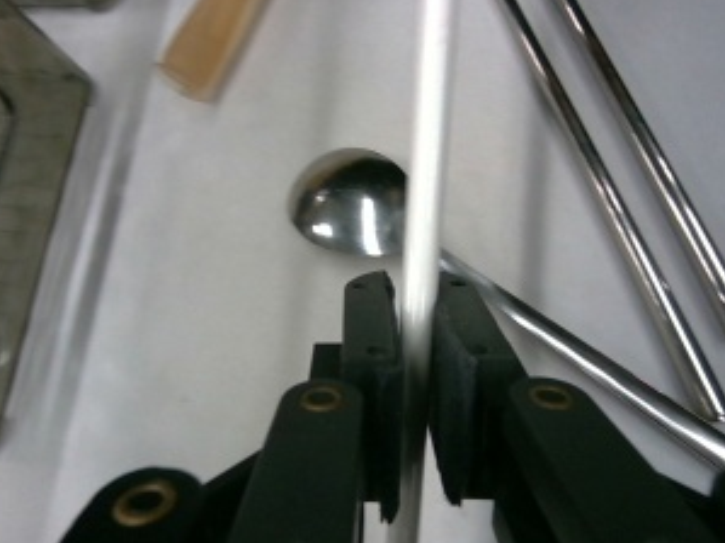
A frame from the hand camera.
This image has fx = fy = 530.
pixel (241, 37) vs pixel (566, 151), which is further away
Pixel (241, 37)
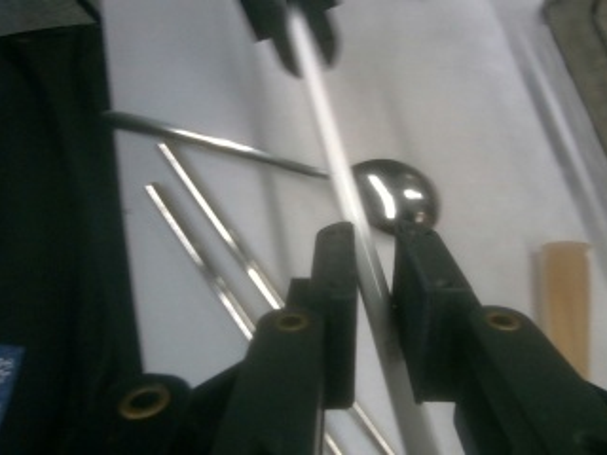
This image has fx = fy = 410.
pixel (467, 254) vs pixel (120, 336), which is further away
Pixel (120, 336)
